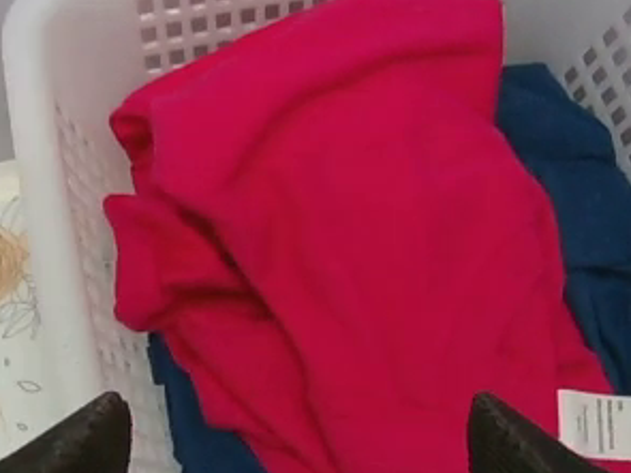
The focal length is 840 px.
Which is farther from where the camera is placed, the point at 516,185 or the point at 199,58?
the point at 199,58

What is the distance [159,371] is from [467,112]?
0.505 ft

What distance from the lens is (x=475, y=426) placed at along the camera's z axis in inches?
5.60

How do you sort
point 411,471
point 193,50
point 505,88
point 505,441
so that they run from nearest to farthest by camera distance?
1. point 505,441
2. point 411,471
3. point 193,50
4. point 505,88

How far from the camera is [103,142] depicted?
33.8cm

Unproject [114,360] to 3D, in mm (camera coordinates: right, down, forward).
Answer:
(-67, 42, 278)

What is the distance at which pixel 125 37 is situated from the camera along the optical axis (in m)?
0.316

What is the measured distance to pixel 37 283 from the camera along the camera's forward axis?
0.264 m

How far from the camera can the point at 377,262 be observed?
293mm

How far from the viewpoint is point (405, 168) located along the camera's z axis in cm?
30.4

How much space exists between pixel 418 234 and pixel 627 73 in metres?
0.136

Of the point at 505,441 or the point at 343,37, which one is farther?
the point at 343,37

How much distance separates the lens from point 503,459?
0.398ft

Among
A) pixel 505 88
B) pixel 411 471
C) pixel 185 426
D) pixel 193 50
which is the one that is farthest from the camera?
pixel 505 88

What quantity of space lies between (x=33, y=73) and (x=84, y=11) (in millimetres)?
31

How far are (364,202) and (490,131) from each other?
0.069 meters

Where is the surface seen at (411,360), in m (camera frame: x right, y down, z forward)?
(0.034, 0.044, 0.292)

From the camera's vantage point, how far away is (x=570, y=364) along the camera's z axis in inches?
12.33

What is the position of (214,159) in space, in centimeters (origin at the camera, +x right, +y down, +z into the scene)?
(-3.5, -2.6, 29.5)

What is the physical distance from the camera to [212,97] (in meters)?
0.306

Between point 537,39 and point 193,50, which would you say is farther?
point 537,39

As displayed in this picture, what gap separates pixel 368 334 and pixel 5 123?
19.9 cm

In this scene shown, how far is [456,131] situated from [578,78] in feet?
0.318
